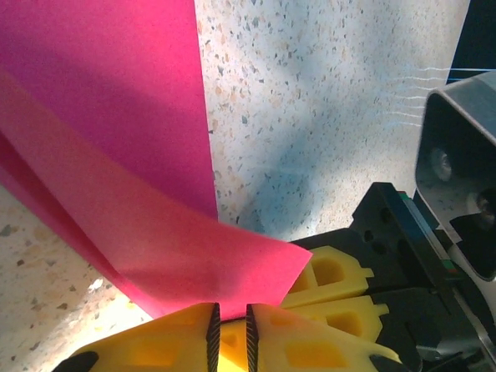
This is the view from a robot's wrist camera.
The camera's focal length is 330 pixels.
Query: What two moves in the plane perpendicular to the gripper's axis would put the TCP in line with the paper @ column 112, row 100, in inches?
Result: It's 1.2 in to the left and 2.3 in up.
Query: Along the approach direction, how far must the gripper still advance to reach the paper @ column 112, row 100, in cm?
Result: Estimated 1.5 cm.
